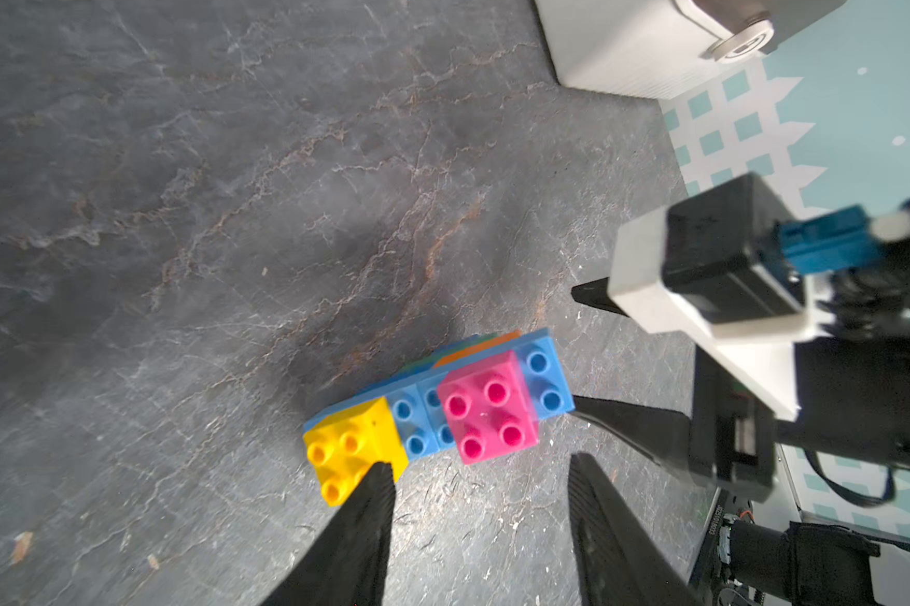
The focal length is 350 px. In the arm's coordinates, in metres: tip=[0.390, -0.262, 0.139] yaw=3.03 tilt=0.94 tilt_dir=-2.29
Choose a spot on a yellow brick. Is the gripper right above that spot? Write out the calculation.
Yellow brick: at (347, 448)
Going straight down, the gripper lands at: (477, 483)
Gap right in the picture: about -0.012 m
Gap up in the picture: about 0.001 m
Picture right, in the arm's axes = (cos(yaw), sin(yaw)) = (cos(3.03), sin(3.03)) = (-0.994, 0.111)
Picture up, in the arm's axes = (-sin(yaw), cos(yaw)) = (-0.111, -0.994)
Move = gap right * picture right + gap up * picture up = -0.012 * (-0.994, 0.111) + 0.001 * (-0.111, -0.994) = (0.012, -0.002) m
New position = tip + move = (0.390, -0.262) + (0.012, -0.002) = (0.402, -0.264) m
Length of the move = sqrt(0.012^2 + (-0.002)^2) = 0.012 m
Lined up (within 0.02 m)? 0.012 < 0.02, so yes
